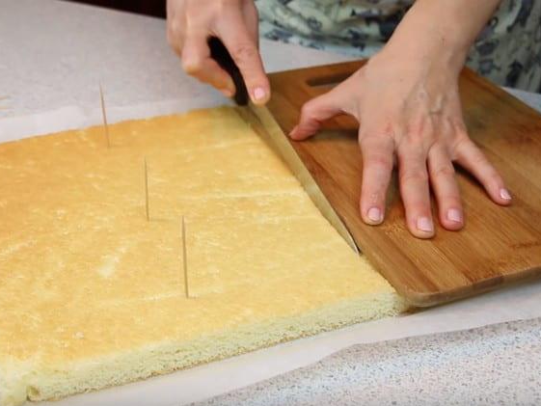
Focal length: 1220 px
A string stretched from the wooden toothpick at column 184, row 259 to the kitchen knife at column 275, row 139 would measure 21 centimetres.
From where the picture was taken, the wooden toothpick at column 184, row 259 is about 86 centimetres away.
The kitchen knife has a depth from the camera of 103 centimetres.
